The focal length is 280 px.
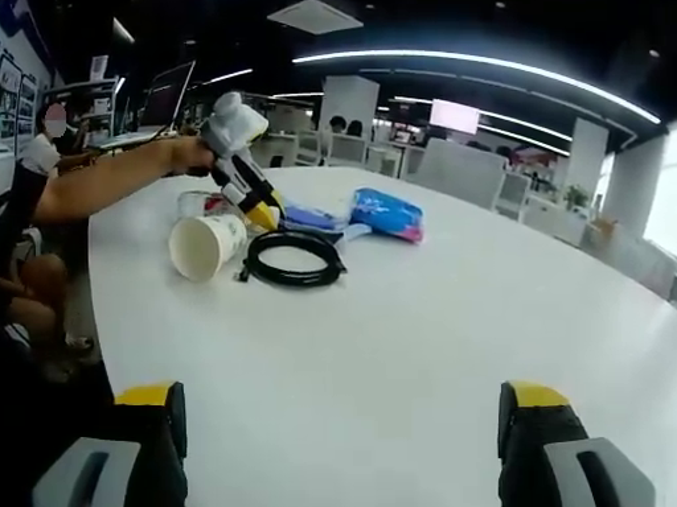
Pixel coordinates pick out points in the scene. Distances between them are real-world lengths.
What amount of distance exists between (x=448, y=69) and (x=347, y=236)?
4.810 m

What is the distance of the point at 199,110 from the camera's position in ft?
14.589

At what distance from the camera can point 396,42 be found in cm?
332.2

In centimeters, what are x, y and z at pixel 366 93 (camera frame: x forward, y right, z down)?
(437.2, 53.1, -286.3)

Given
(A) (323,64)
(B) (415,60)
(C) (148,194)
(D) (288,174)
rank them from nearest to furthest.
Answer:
(C) (148,194)
(D) (288,174)
(B) (415,60)
(A) (323,64)

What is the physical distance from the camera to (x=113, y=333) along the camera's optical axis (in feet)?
0.580

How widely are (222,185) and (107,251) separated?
0.644 ft

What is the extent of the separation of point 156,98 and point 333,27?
348.9cm

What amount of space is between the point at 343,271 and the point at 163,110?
866 mm

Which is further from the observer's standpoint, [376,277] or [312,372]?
[376,277]

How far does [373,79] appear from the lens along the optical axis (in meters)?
4.521

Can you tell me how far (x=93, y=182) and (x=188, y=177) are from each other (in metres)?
0.451

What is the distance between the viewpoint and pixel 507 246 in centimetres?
62.8

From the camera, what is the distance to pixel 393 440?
15.4 cm

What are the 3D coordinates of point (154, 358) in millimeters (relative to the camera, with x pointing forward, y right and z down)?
(171, -143, 82)

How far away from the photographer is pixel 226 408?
0.154 m

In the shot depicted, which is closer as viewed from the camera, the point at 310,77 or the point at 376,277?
the point at 376,277

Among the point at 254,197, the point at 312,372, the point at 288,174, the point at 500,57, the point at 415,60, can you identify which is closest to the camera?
the point at 312,372

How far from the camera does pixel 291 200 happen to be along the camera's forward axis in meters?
0.614

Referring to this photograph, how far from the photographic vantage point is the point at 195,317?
22.6cm

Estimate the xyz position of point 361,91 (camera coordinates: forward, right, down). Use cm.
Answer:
(436.5, 43.7, -288.4)

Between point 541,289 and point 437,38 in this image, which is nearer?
point 541,289

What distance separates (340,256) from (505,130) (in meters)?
5.150
